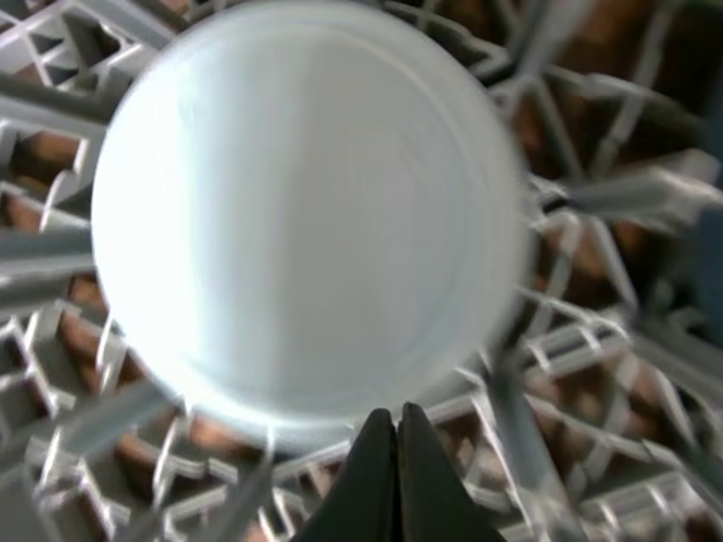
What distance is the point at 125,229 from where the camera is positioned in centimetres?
11.2

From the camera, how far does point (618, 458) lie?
0.18 metres

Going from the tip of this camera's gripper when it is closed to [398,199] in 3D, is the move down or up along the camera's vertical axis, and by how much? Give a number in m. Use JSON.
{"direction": "up", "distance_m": 0.049}

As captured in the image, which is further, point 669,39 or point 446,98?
point 669,39

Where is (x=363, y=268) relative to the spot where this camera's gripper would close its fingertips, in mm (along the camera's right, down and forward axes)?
(-4, -35, 9)

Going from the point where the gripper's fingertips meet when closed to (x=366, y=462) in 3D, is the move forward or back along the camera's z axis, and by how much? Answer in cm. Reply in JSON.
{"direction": "back", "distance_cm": 2.2}

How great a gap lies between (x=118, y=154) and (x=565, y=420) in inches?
6.60

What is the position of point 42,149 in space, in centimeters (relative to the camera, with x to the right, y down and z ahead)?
(-13.3, -5.1, 21.0)

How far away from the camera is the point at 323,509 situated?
0.202ft

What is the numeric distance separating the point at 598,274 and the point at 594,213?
37 millimetres

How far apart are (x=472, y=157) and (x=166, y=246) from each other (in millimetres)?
69

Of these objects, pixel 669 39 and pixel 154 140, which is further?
pixel 669 39

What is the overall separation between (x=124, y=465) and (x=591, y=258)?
216mm

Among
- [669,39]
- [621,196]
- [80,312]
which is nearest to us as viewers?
[621,196]

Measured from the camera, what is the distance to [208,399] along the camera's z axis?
11.4 cm

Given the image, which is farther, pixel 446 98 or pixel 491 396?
pixel 491 396

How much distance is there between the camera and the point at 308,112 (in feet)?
0.34

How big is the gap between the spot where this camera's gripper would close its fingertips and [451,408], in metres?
0.10

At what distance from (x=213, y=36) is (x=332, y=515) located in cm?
9.7

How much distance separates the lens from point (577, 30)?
0.17 metres

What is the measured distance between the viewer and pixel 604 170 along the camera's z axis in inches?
6.56

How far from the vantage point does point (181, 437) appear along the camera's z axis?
0.660ft

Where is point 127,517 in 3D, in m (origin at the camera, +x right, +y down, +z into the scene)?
(-0.099, 0.105, 0.212)

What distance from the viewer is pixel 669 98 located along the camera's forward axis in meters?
0.16

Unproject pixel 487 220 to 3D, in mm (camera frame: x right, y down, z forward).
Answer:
(26, -10, 100)

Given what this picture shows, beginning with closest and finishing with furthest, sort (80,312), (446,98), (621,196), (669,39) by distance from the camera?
(446,98)
(621,196)
(669,39)
(80,312)
